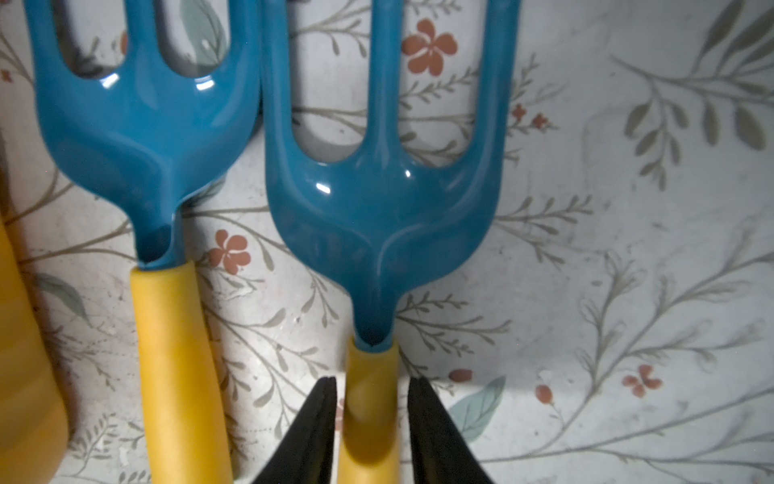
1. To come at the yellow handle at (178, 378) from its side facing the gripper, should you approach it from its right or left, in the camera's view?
Right
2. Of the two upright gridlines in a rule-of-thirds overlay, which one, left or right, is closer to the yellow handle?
Left
